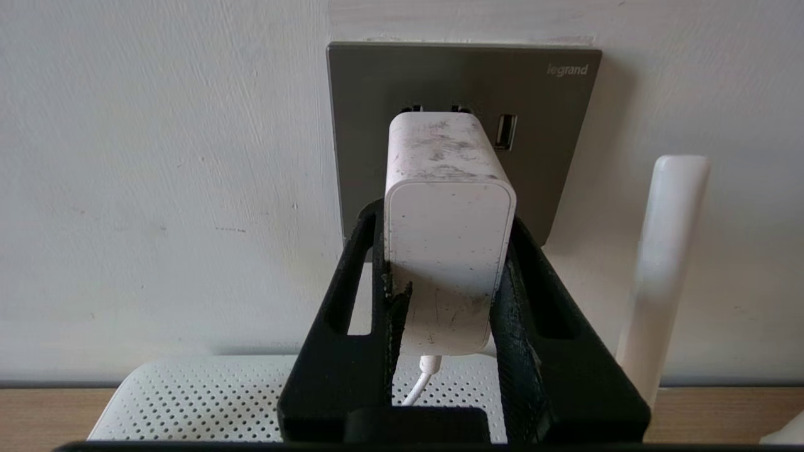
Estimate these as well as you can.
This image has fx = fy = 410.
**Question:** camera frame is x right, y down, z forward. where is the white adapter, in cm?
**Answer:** (1.1, -0.7, 9.0)

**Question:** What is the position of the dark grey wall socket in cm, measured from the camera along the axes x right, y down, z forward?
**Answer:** (3.9, -4.7, 13.3)

